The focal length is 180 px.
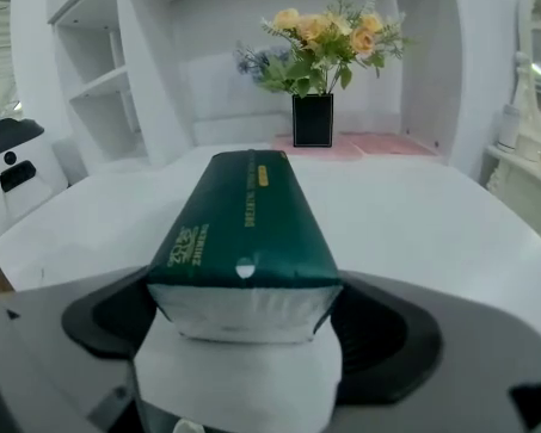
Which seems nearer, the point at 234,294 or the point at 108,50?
the point at 234,294

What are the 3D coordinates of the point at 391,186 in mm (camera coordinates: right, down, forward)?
(195, -41, 268)

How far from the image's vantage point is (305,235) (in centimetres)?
10.4

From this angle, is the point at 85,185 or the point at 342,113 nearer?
the point at 85,185

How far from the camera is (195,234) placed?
0.10 metres

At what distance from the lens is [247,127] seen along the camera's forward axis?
51.2cm

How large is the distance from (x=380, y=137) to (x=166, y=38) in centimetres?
68.0

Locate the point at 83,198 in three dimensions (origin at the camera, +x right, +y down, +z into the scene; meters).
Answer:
(-0.413, -0.022, 0.275)

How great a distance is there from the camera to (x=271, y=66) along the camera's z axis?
0.33 metres

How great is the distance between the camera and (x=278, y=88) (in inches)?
14.56

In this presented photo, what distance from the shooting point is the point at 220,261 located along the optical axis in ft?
0.28

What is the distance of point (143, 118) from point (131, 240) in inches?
11.47

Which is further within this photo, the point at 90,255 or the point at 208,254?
the point at 90,255

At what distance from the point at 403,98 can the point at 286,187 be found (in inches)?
24.05

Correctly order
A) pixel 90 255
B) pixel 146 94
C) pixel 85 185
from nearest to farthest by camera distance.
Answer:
pixel 90 255
pixel 146 94
pixel 85 185

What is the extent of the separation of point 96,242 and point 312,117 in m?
0.45

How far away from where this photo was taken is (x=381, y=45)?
7.77 inches

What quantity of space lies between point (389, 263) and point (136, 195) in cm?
39.6

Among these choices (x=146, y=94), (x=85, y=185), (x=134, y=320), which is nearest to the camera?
(x=134, y=320)

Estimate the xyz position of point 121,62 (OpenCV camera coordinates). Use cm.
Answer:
(-50.6, -52.1, 35.0)

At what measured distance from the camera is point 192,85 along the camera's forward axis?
44.6 centimetres

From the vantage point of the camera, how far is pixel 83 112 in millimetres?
300

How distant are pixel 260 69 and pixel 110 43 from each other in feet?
1.90
